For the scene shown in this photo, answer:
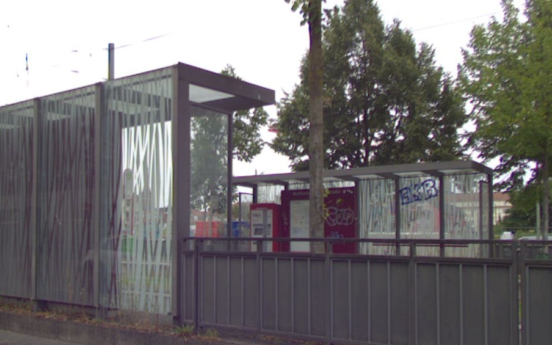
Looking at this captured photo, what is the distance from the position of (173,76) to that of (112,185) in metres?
1.41

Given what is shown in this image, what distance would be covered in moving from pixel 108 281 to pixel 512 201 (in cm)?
2331

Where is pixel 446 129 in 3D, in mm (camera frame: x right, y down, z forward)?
(7861, -1923, 30725)

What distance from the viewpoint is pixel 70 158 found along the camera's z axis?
732cm

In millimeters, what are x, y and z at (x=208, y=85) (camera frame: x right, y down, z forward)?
(-749, -928, 6698)

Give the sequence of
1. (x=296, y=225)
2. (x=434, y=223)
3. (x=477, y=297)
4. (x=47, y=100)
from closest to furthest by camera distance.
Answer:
1. (x=477, y=297)
2. (x=47, y=100)
3. (x=434, y=223)
4. (x=296, y=225)

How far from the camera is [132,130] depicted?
687 centimetres

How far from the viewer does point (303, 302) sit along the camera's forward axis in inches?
209

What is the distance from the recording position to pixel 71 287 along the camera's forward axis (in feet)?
22.2

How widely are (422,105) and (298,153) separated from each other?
6.79 meters

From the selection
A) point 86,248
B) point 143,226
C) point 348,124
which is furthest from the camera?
point 348,124

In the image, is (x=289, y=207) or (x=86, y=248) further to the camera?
(x=289, y=207)

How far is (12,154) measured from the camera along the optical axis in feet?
25.7

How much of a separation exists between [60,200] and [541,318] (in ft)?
17.8

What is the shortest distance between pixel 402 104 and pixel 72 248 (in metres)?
23.3

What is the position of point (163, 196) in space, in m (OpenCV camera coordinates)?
(-1.18, 0.24, 6.27)

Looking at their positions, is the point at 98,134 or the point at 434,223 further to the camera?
the point at 434,223

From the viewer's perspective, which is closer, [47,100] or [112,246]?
[112,246]

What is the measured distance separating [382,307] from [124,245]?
328cm

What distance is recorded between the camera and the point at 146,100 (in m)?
6.53

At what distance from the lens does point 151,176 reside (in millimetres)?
6443

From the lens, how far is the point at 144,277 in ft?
20.9

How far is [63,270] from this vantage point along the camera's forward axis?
23.8 ft
